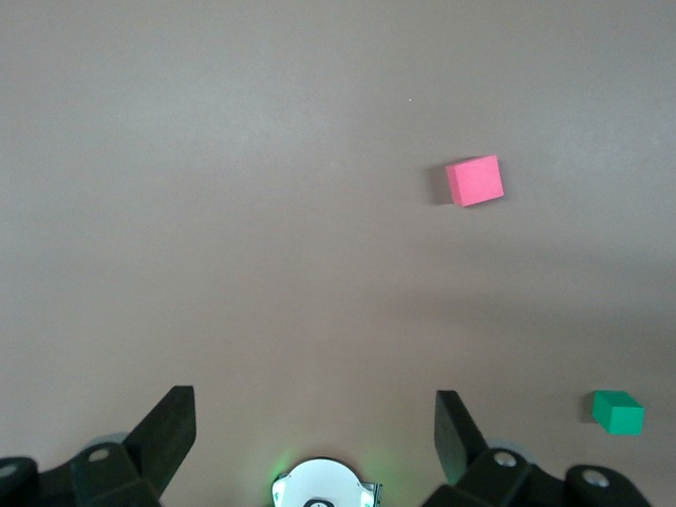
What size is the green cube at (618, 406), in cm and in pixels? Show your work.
Real size ≈ 6.9 cm
Edges: (618, 391), (618, 434)
Apparent size = 434 − 391 = 43 px
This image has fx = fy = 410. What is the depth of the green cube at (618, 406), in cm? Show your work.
Distance from the camera = focal length × real size ÷ apparent size = 410 × 6.9 ÷ 43 = 65.8 cm
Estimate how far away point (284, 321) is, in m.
0.698
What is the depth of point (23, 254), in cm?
69.9
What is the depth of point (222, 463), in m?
0.763
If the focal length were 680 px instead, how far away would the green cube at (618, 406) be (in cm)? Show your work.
Distance from the camera = focal length × real size ÷ apparent size = 680 × 6.9 ÷ 43 = 109.1 cm
